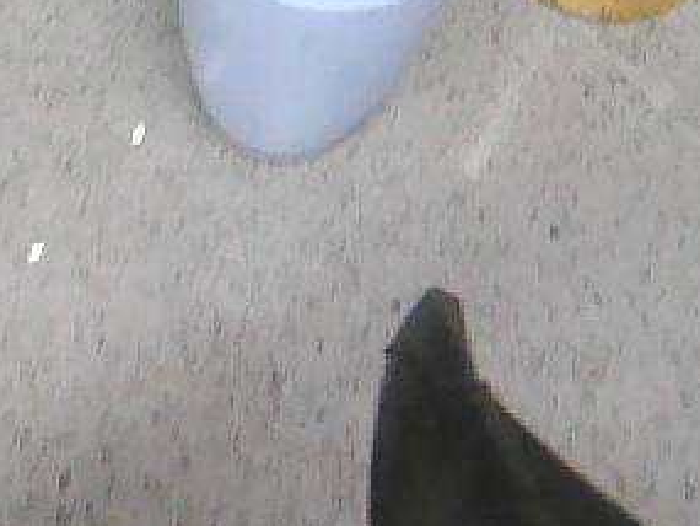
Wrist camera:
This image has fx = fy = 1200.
depth of the spot at pixel 291,175
In cm, please. Reply in plain English. -> Estimated at 38.8 cm.
Tell me the distance from the camera to the spot at pixel 384,106. In cm, please. Reply in plain English. -> It's about 40.5 cm away.
Is the spot at pixel 431,70 nearer to the point the photo was taken from than the spot at pixel 234,387? True or false? -> False.
What's the camera's distance to the spot at pixel 254,158? In cm, please. Reply in plain English. -> Around 38.9 cm.
